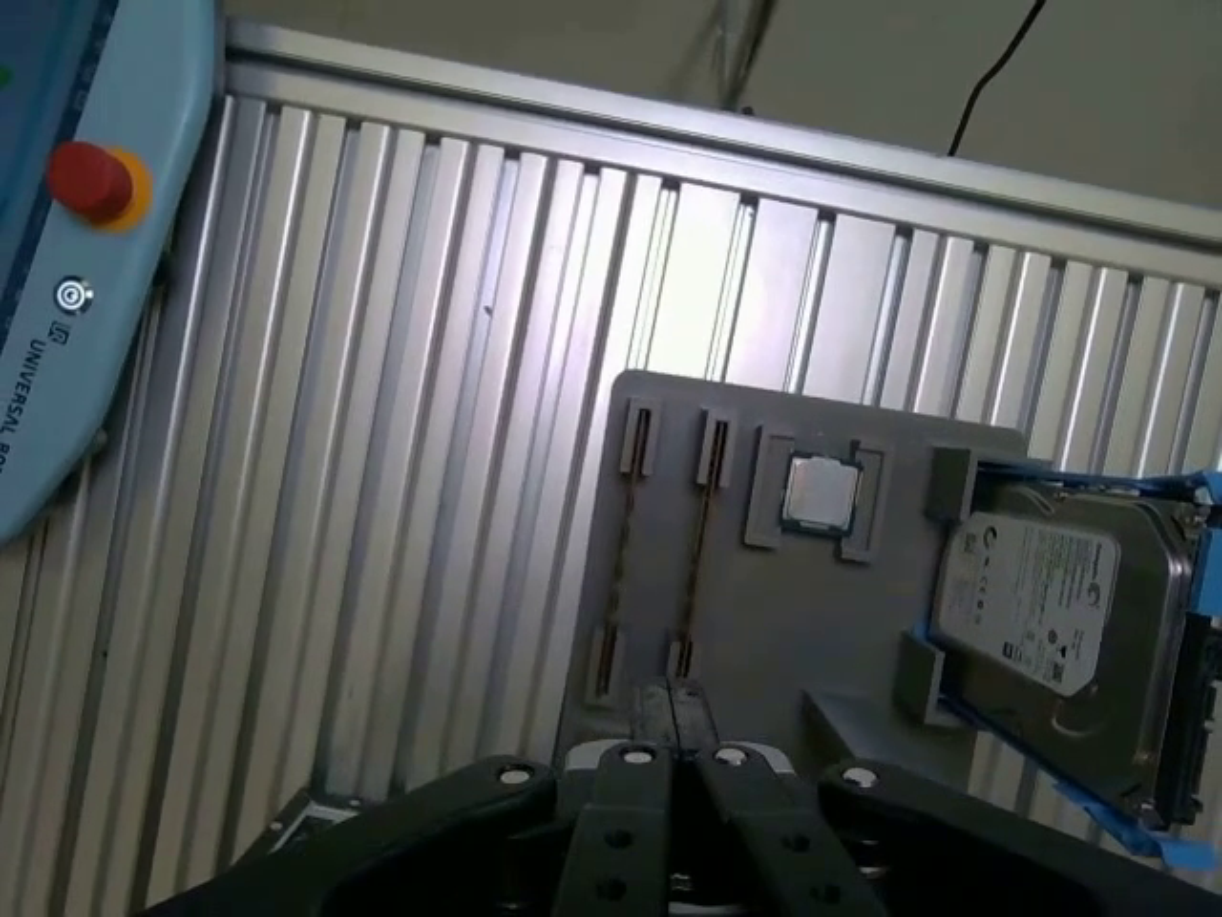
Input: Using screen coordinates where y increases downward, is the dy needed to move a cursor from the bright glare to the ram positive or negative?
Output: positive
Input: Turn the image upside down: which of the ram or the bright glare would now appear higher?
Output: the ram
